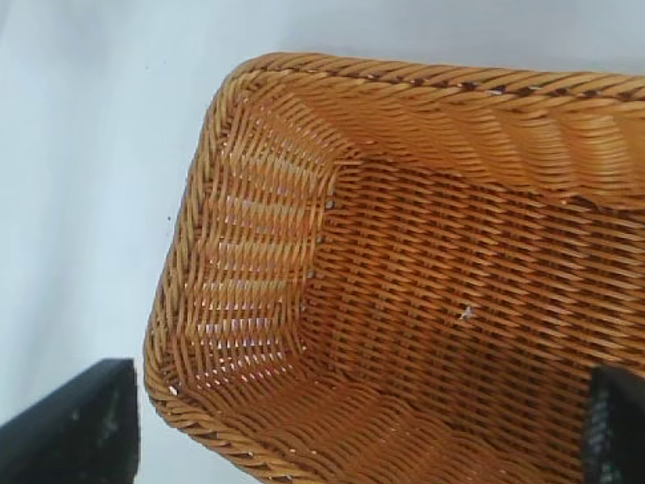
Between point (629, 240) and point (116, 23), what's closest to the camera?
point (629, 240)
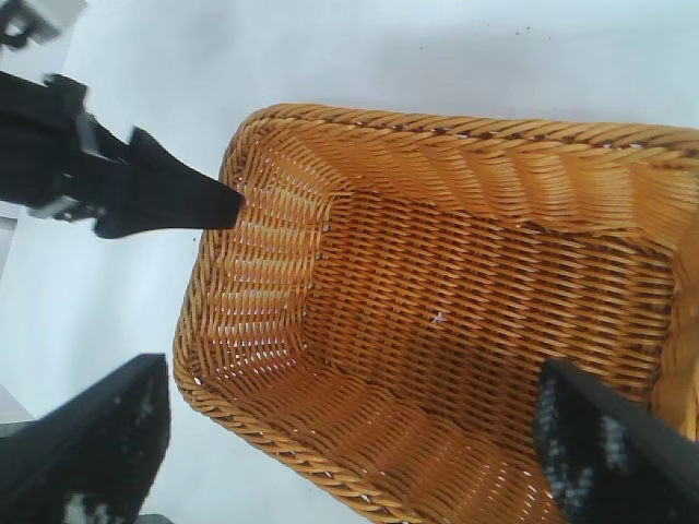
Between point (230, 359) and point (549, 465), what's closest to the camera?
point (549, 465)
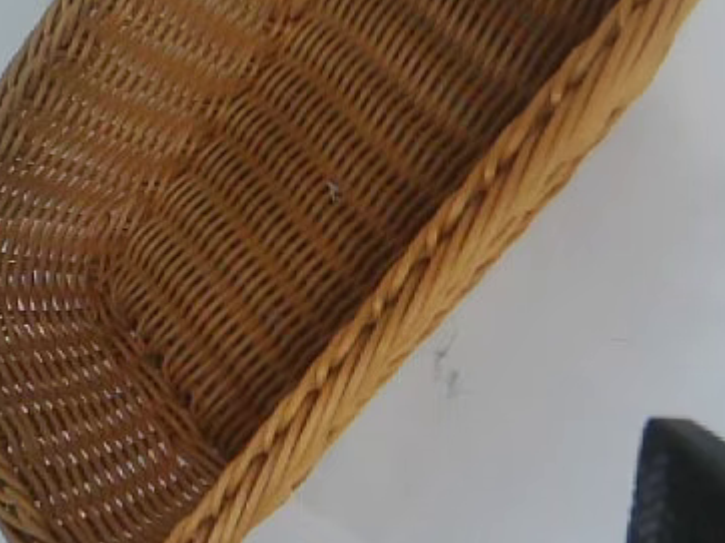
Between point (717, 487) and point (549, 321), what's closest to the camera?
point (717, 487)
